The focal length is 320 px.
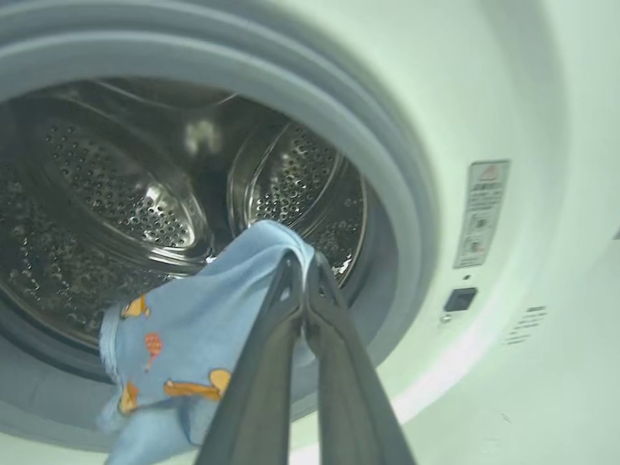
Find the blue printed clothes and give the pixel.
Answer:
(186, 317)

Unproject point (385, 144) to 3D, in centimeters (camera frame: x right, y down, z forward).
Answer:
(3.5, -4.0, 14.2)

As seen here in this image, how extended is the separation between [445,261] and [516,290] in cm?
6.4

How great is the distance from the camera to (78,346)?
0.989 ft

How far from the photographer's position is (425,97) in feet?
0.429

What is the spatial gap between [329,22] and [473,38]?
2.26 inches

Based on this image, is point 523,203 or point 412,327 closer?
point 523,203

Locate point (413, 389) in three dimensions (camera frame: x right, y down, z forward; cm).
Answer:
(9.5, 14.4, 28.9)

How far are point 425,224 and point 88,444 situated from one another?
32.5cm

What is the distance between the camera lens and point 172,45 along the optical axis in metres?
0.103

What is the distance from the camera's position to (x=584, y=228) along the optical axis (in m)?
0.180

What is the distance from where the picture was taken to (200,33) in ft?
0.341

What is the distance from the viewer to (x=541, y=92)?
5.01 inches

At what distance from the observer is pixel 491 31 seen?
115 millimetres

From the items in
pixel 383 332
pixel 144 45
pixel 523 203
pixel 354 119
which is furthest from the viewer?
pixel 383 332

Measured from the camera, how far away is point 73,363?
0.293 metres

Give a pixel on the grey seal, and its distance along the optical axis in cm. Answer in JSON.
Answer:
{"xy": [405, 194], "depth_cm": 16.0}

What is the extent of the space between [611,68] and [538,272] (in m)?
0.123

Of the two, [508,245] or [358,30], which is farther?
[508,245]
